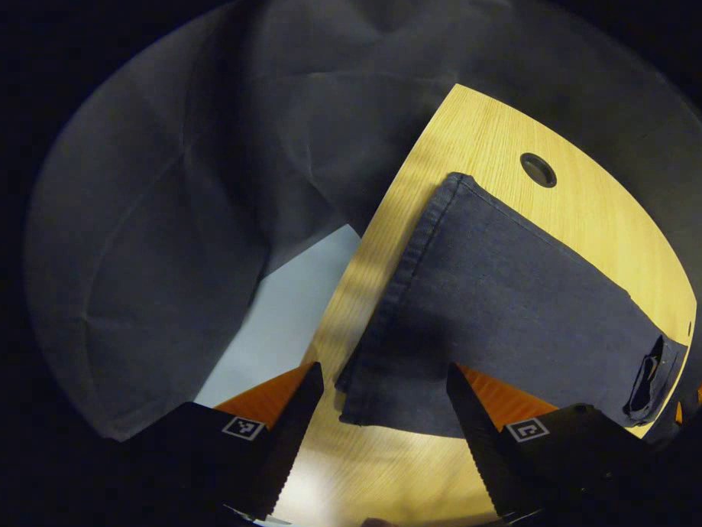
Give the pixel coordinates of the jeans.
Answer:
[501,307]

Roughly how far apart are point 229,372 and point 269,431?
3.620 ft

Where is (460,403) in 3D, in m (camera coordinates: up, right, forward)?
(-0.088, 0.057, 0.104)

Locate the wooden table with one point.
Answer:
[589, 216]

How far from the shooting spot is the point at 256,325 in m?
0.934

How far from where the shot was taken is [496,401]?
7.8 cm

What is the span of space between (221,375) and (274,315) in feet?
1.504

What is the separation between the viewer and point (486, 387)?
92 millimetres

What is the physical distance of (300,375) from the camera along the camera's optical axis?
11.9 centimetres

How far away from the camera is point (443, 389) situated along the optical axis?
0.135 meters

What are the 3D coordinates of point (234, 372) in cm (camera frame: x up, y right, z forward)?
(-54.1, -54.1, 90.4)

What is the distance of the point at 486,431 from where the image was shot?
6.2 centimetres

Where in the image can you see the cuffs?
(402, 284)

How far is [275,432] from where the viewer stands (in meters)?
0.067

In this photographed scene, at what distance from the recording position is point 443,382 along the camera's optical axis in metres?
0.136
